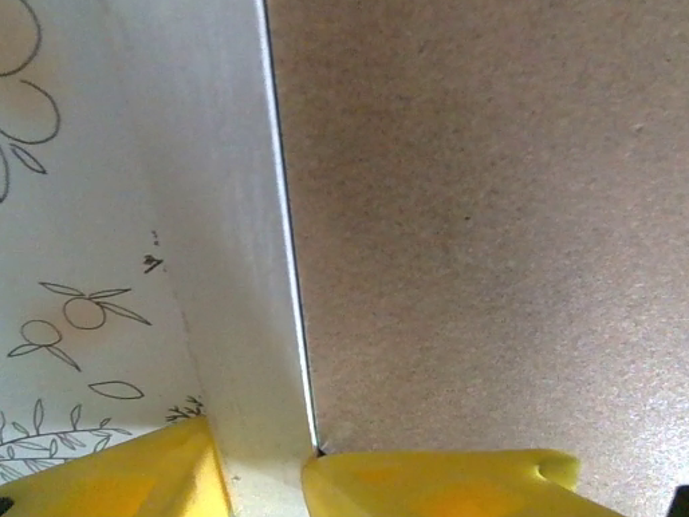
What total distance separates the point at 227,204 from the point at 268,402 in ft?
0.12

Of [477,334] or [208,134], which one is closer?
[208,134]

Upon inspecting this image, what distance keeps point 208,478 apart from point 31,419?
42 millimetres

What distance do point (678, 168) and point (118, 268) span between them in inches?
3.40

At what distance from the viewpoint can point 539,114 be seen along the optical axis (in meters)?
0.07

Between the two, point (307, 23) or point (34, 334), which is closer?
point (307, 23)

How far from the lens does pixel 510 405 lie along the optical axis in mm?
103

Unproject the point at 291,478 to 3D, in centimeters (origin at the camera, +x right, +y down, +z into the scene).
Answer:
(-1.0, 4.2, 10.1)

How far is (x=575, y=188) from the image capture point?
78 millimetres

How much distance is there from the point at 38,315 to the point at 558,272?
0.281ft

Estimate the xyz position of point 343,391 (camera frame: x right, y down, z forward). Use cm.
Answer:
(0.0, 2.5, 9.9)

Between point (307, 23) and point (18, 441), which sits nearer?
point (307, 23)

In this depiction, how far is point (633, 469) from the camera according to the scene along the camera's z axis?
70mm

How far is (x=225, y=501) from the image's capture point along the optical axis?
0.304 feet

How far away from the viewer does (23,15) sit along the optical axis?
0.06 m

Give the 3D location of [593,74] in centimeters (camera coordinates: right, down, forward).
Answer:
(3.3, -2.5, 7.0)

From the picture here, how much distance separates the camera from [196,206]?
7.2cm

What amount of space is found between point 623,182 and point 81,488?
8.9 cm

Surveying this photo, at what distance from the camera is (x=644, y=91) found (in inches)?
2.81

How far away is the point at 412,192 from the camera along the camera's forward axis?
77mm

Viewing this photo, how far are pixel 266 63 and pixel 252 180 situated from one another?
0.01 meters
